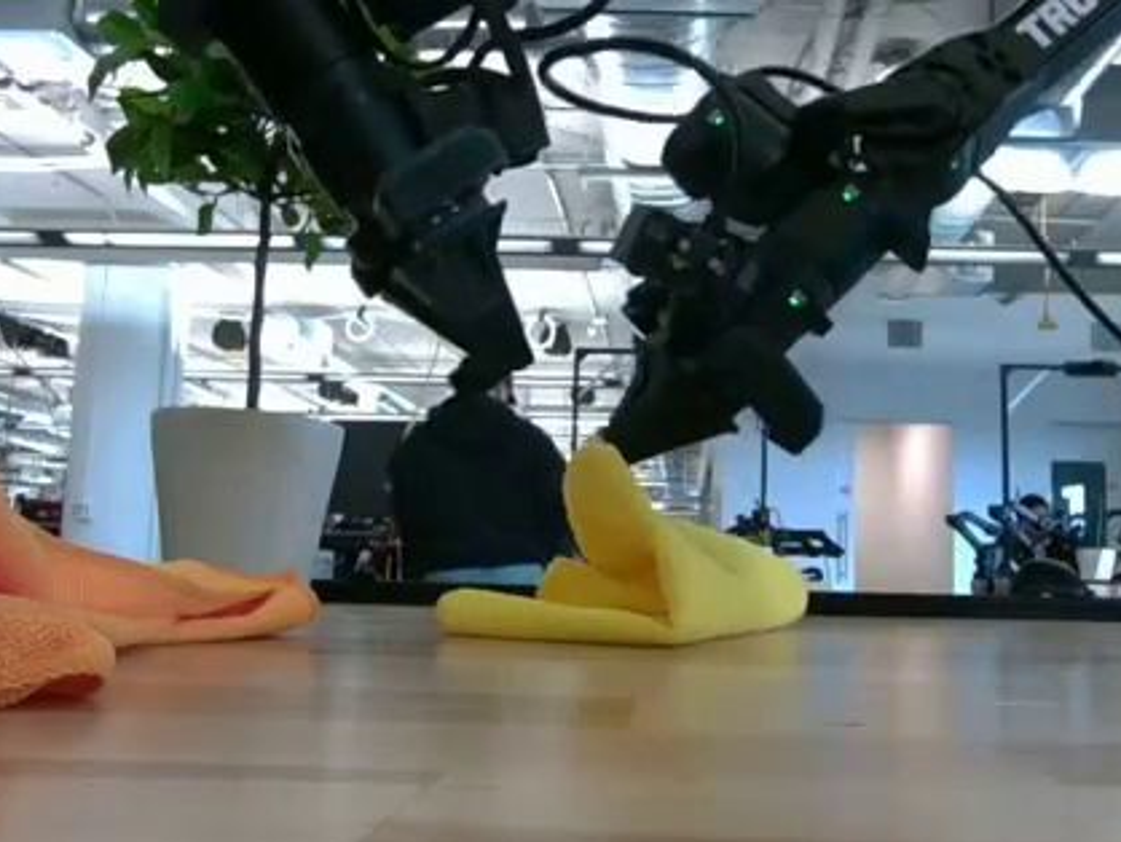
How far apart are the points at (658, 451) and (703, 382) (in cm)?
5.2
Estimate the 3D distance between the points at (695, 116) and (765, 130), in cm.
4.0
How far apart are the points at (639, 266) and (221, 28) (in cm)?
21.1
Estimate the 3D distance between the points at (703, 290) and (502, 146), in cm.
13.1
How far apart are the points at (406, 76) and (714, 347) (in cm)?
18.8
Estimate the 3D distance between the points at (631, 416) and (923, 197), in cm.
20.5
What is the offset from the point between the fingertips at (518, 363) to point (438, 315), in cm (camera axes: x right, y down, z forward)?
-4.2, -2.5, 0.3
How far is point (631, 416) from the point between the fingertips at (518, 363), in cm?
6.6
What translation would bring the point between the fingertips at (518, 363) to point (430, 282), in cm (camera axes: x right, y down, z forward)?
-3.1, -2.9, -5.3
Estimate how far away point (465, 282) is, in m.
0.411
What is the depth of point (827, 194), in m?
0.460
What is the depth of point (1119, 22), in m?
0.459
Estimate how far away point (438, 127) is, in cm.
34.5
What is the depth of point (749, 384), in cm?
39.4
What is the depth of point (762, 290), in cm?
45.5
